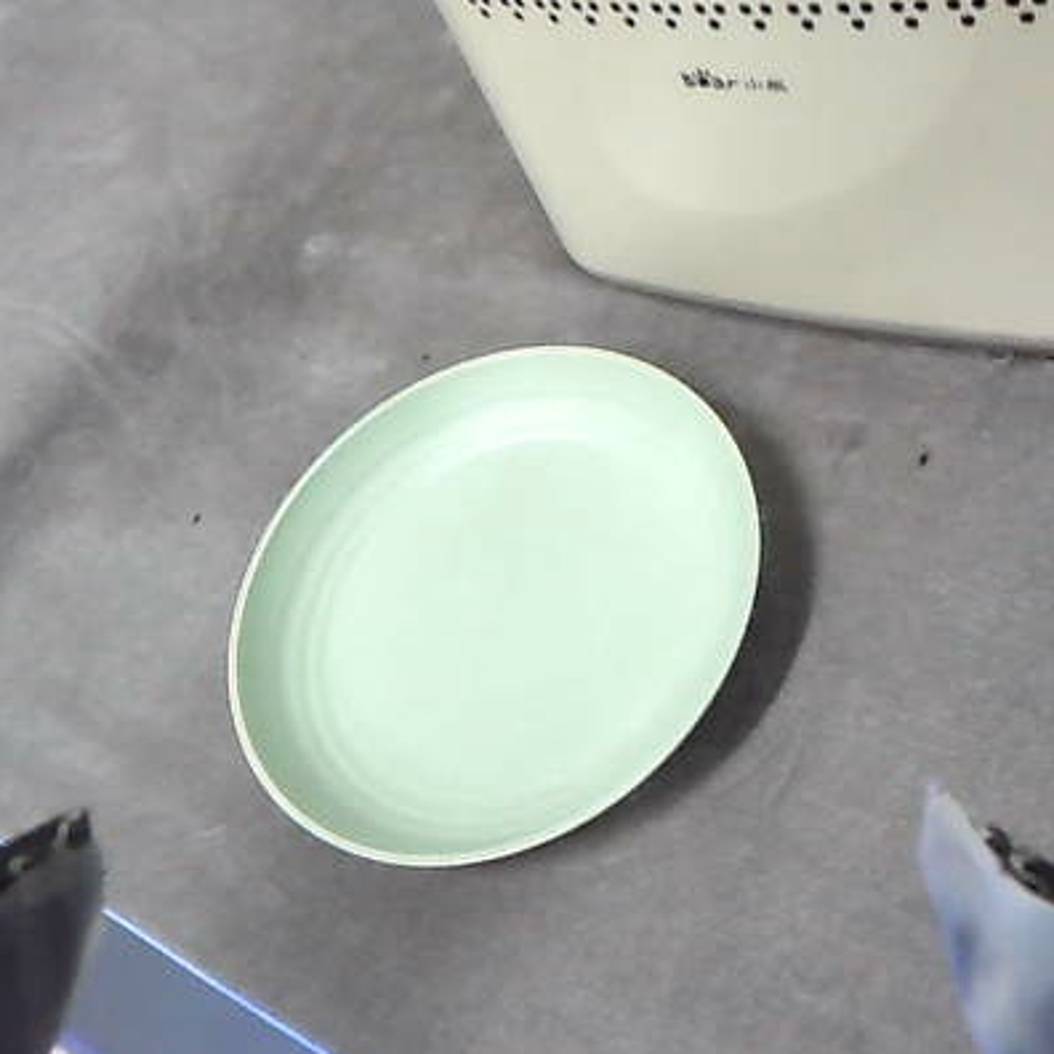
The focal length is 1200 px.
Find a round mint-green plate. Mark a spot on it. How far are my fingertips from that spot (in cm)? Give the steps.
Where the fingertips would meet: pixel (523, 842), depth ≈ 13.4 cm
Round mint-green plate: pixel (493, 602), depth ≈ 42.6 cm
Ahead = object depth − fingertip depth = 42.6 − 13.4 = 29.2 cm
Right of the fingertips ≈ -1.1 cm
Down from the fingertips ≈ -2.9 cm
Distance = √(ahead² + right² + down²) = √(29.2² + (-1.1)² + (-2.9)²) = 29.4 cm
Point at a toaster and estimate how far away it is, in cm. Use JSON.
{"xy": [1002, 161], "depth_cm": 31.3}
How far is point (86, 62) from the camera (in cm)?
74.4
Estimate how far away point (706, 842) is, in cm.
36.2
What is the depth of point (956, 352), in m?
0.405
